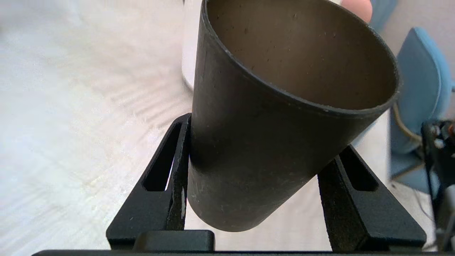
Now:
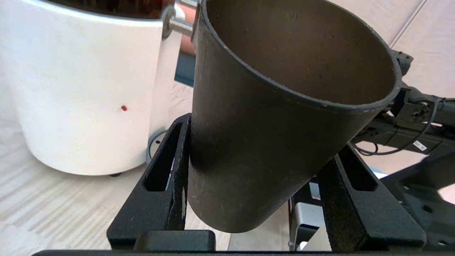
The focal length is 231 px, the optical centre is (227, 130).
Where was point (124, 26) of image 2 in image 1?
out of view
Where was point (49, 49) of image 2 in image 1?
out of view
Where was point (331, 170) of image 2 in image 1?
on the gripper
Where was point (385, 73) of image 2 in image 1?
on the gripper
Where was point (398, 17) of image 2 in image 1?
out of view
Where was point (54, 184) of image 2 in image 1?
hidden
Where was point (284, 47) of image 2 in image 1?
moved
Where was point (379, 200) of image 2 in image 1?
on the gripper
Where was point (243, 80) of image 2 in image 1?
on the gripper
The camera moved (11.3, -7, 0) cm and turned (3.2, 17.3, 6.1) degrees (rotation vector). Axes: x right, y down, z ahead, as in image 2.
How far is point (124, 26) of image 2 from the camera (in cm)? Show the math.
Same point in image 1: out of view, so can't triangulate
Depth by eye ~ 22.8 cm
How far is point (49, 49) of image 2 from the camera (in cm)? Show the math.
Same point in image 1: out of view, so can't triangulate
Depth by eye ~ 22.1 cm
